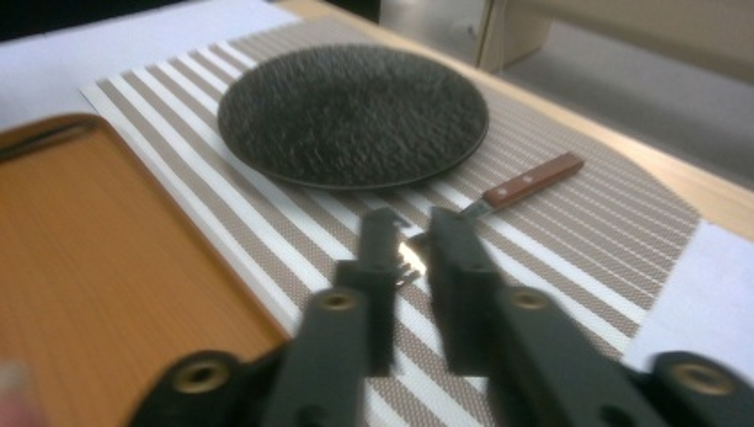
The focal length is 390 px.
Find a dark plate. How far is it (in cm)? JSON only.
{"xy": [349, 116], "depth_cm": 31.4}
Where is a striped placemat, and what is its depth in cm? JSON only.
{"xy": [587, 244], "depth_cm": 24.3}
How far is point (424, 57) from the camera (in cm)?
36.0
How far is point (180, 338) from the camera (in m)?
0.19
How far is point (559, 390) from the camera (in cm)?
4.9
